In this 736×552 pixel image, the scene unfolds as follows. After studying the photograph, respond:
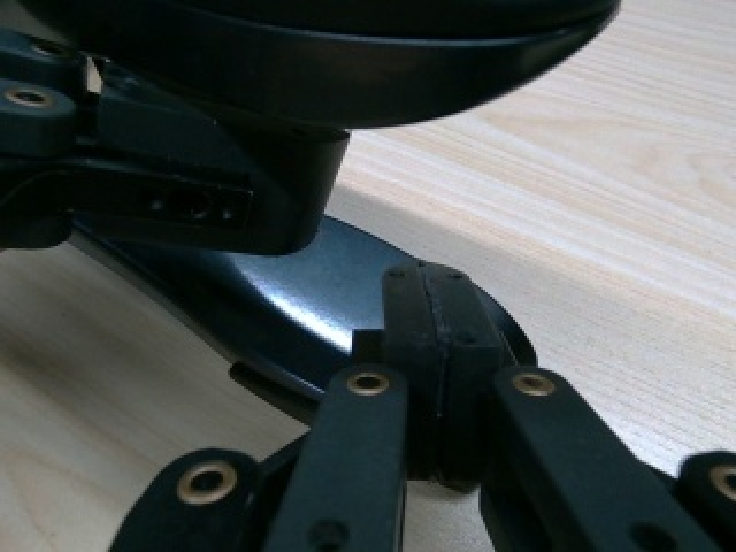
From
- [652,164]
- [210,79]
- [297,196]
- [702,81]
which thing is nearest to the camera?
[210,79]

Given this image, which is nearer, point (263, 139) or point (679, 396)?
point (263, 139)

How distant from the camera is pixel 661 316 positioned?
0.14 m

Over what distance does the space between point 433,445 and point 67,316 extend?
0.11m

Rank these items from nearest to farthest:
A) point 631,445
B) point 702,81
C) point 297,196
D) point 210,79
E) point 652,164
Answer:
1. point 210,79
2. point 297,196
3. point 631,445
4. point 652,164
5. point 702,81

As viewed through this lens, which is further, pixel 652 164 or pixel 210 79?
pixel 652 164

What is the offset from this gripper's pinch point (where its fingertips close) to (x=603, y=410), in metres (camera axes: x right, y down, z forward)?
(0.045, 0.026, 0.005)

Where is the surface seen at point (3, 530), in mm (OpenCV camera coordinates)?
(-74, 52, 102)

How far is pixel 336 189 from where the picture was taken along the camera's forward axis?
6.56 inches

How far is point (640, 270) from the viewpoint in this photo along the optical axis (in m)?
0.14

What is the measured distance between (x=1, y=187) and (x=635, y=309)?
14.2 centimetres

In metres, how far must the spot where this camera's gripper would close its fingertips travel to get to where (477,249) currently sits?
0.05

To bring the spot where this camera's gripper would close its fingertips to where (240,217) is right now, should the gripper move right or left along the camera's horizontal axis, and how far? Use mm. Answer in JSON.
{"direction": "left", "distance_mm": 31}

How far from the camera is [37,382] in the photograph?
0.403 ft

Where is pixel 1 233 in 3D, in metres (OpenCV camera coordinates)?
(-0.047, -0.005, 0.064)

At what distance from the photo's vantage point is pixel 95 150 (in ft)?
0.23

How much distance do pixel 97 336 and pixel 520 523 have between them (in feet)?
0.37

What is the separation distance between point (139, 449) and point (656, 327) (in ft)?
0.43

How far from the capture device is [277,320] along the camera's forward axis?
112 millimetres

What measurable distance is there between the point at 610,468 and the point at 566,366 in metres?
0.08

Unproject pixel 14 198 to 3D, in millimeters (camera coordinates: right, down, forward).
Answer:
(-44, -10, 62)

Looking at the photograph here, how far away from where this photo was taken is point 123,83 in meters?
0.07

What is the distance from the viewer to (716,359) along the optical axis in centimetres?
12.6

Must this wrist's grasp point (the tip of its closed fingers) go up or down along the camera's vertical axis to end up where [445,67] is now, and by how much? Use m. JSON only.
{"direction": "up", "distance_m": 0.031}

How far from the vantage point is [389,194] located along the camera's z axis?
0.543ft

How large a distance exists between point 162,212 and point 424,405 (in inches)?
1.90
